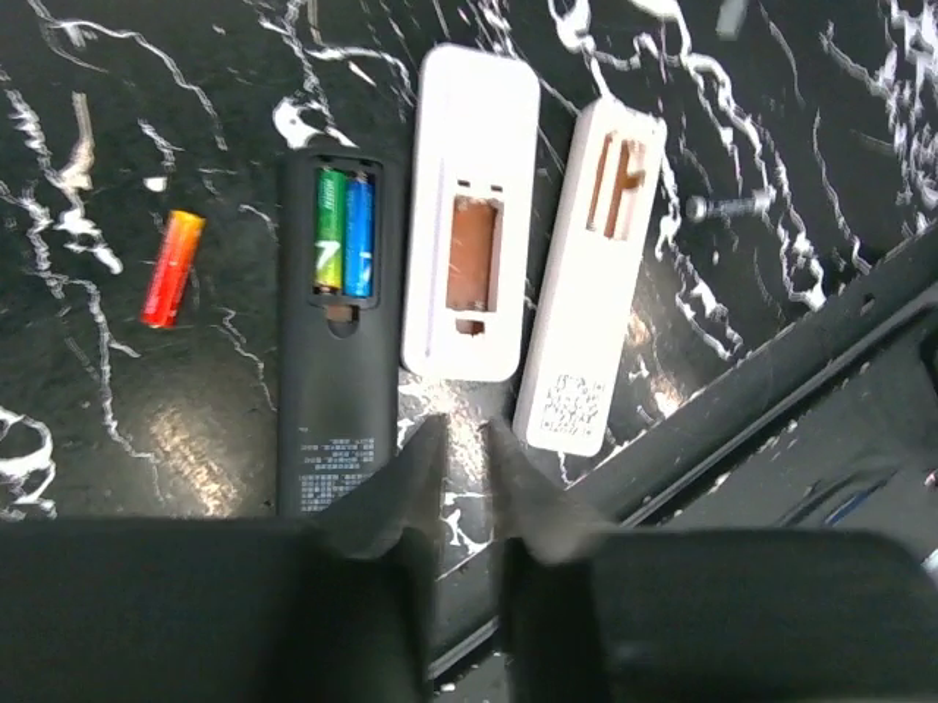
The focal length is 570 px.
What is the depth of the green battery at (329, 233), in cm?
20.9
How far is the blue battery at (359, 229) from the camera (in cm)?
21.2
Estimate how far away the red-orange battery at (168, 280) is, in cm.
20.6
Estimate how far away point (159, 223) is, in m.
0.21
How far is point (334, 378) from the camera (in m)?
0.22
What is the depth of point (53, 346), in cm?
20.5
